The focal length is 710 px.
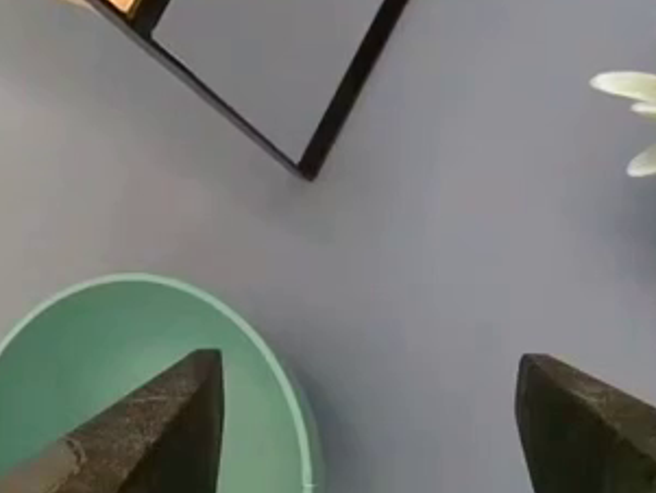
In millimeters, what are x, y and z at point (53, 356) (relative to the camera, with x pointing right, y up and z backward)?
(-120, -48, -304)

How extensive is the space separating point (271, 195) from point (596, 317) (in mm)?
157

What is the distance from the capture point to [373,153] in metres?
0.333

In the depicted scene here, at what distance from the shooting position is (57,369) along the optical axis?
30.7cm

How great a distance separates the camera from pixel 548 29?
320 mm

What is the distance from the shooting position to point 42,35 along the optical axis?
419 millimetres

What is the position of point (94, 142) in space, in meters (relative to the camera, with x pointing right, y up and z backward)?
(-0.129, 0.057, -0.387)

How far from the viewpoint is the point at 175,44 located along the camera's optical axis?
22.0cm

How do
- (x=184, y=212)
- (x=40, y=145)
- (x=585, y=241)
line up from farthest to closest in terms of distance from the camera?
1. (x=40, y=145)
2. (x=184, y=212)
3. (x=585, y=241)

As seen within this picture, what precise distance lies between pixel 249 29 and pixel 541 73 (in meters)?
0.138

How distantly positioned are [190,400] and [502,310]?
228 millimetres

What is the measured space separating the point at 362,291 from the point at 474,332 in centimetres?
5.2

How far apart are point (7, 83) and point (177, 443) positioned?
0.397 m

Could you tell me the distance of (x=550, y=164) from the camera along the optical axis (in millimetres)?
306

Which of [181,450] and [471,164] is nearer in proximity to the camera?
[181,450]

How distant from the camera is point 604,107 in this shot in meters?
0.304

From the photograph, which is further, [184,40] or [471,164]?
[471,164]

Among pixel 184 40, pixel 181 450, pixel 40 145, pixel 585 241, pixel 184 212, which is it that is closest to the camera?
pixel 181 450

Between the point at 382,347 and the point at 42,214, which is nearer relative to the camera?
the point at 382,347

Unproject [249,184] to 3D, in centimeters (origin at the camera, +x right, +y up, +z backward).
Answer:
(-3.9, 3.0, -35.0)

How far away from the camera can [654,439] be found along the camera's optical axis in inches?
2.91

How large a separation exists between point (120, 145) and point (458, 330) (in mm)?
206

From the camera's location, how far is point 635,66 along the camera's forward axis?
305mm
